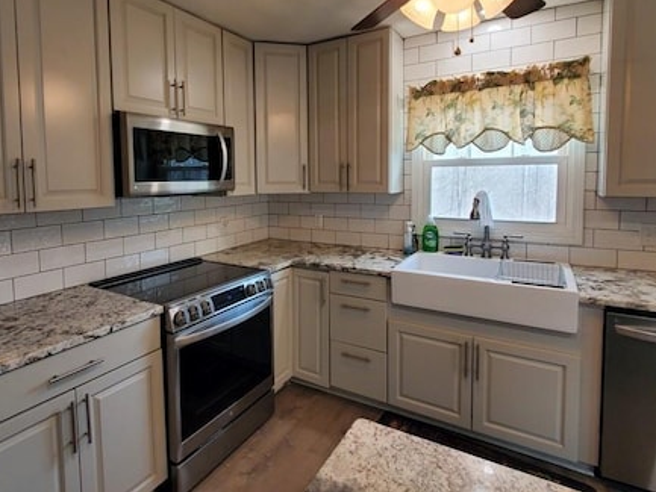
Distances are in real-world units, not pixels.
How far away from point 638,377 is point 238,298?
5.92ft

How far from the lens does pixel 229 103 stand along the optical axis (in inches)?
93.0

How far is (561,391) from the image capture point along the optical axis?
6.56 ft

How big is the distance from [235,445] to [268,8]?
2.36 metres

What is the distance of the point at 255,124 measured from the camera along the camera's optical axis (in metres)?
2.60

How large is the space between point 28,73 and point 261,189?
4.89 ft

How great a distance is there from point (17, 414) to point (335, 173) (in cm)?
206

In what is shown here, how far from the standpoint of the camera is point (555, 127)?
7.33ft

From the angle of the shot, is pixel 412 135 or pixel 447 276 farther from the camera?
pixel 412 135

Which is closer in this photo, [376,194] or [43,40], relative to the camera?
[43,40]

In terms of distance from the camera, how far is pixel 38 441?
133cm

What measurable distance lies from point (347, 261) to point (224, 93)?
4.26ft

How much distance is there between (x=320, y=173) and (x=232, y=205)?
72 cm

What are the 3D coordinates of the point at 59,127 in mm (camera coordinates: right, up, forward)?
(-1116, 493, 1517)

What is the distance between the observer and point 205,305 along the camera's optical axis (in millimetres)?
1824

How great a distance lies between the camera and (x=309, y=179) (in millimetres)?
2789

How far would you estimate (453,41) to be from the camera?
2.46m

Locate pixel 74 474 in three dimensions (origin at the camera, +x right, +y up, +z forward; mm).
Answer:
(-913, -808, 1455)

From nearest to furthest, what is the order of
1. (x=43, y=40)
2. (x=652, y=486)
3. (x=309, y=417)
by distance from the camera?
(x=43, y=40) < (x=652, y=486) < (x=309, y=417)

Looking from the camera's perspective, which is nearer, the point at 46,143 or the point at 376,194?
the point at 46,143

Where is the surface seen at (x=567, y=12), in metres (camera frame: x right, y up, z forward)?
(1.34, 1.33, 2.18)

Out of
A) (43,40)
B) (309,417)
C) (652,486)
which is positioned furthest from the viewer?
(309,417)

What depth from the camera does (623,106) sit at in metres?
1.97
